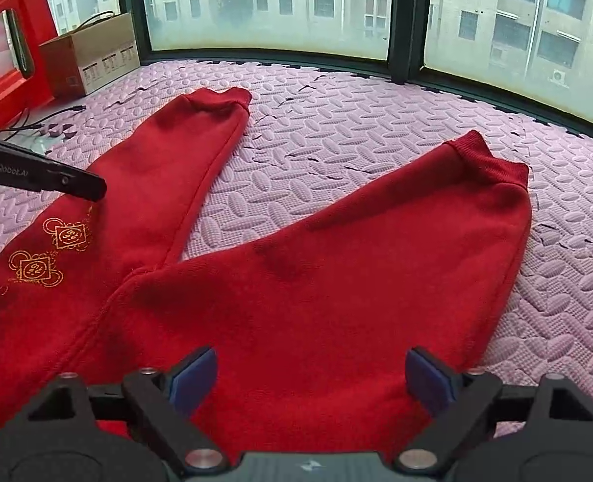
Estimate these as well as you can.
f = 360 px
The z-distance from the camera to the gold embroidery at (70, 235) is 0.26 meters.
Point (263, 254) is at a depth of 0.22 meters.
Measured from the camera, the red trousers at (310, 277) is 0.21 meters away.
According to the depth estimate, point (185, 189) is 0.29 meters from the camera.
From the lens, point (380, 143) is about 0.36 meters away.
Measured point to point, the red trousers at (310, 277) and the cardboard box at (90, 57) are 0.70 meters apart.
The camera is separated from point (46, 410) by 0.06 meters.
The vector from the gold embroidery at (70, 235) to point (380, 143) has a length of 0.30 meters.
